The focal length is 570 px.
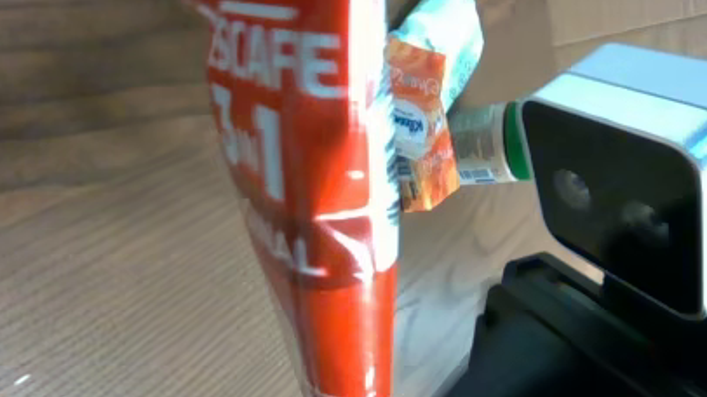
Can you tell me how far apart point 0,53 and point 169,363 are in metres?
0.141

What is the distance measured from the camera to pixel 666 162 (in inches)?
3.66

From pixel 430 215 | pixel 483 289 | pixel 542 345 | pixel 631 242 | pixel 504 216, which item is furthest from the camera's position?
pixel 504 216

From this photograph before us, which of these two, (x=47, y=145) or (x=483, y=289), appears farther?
(x=483, y=289)

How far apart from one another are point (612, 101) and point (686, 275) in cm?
3.5

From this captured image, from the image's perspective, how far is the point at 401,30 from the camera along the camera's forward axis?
0.431 meters

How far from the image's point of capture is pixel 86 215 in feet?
0.734

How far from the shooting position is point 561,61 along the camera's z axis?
85.4 cm

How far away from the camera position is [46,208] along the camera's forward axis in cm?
21.1

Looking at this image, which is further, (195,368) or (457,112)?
(457,112)

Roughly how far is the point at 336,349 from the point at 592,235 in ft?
0.249

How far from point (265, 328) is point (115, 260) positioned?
9.8 cm

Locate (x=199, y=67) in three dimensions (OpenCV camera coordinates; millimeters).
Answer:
(-75, -63, 279)

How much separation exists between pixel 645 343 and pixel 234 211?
0.676ft

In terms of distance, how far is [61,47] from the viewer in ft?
0.727

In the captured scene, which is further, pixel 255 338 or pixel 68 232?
pixel 255 338

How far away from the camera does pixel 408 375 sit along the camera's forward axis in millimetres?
427

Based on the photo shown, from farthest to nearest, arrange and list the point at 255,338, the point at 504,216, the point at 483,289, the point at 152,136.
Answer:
the point at 504,216 → the point at 483,289 → the point at 255,338 → the point at 152,136

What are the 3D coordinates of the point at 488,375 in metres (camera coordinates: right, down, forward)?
(0.031, 0.041, 0.129)

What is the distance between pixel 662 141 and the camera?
92mm

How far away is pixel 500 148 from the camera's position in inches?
17.70

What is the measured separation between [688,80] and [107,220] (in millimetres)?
209

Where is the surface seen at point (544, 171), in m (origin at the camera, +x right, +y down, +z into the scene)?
(0.041, -0.006, 0.123)
